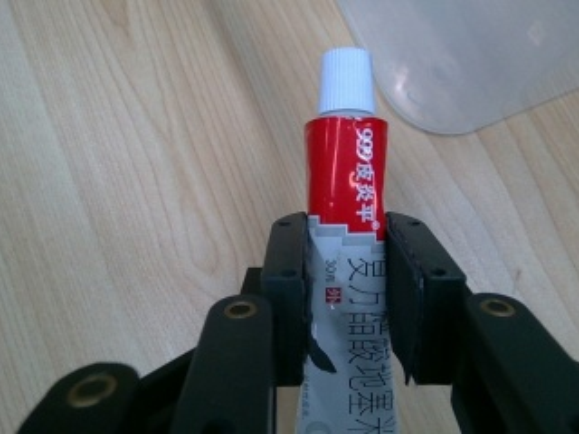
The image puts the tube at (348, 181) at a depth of 8.5 cm.
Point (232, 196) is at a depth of 15.0 cm.
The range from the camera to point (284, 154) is 15.3 cm.
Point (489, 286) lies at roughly 14.4 cm from the camera.
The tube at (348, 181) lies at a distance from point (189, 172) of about 8.4 cm.
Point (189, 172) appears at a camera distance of 15.2 cm.
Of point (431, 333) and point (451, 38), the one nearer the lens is point (431, 333).
